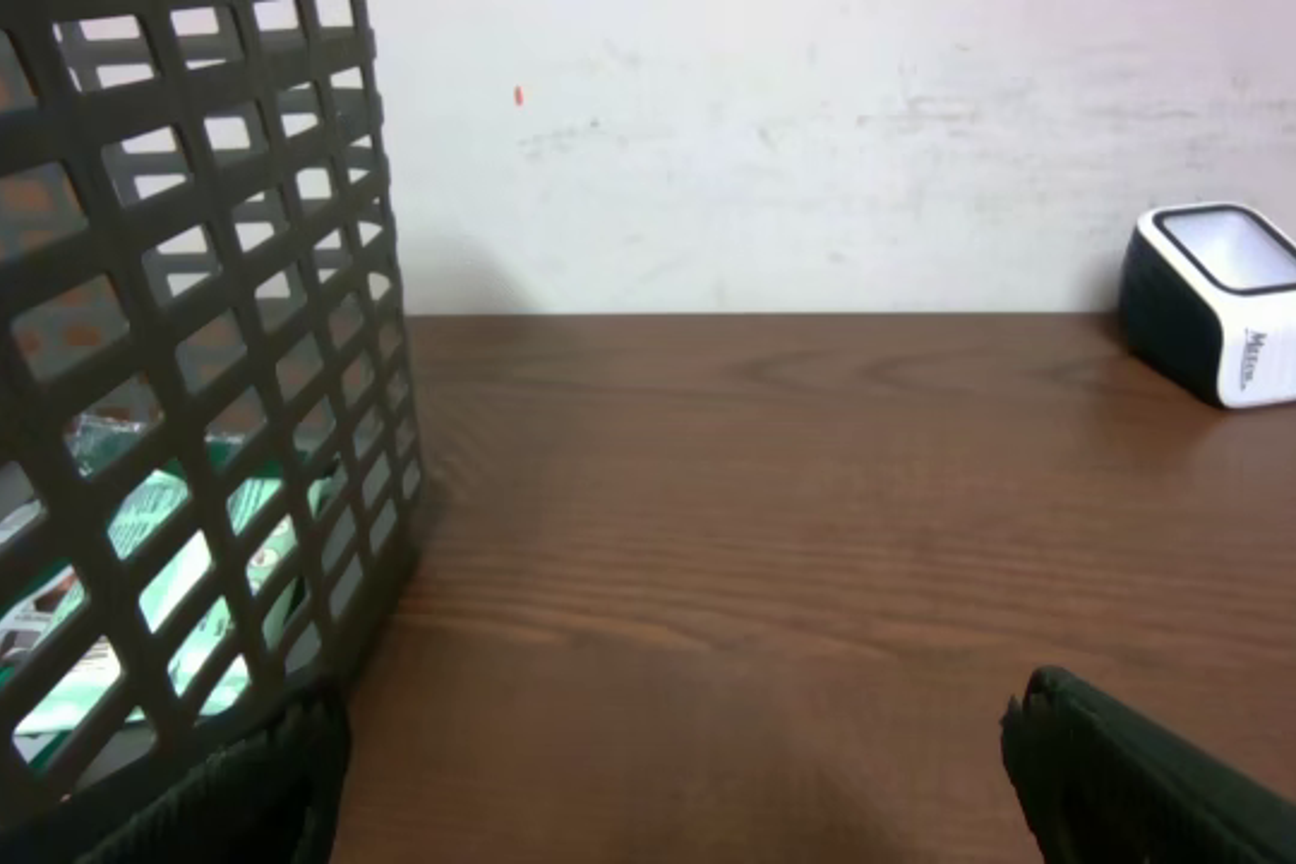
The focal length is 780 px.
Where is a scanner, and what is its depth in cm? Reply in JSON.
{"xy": [1239, 306], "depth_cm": 42.6}
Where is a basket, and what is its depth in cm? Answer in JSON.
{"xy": [164, 361], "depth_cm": 18.8}
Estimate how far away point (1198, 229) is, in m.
0.477
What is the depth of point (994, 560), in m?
0.355
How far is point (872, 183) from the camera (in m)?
0.548
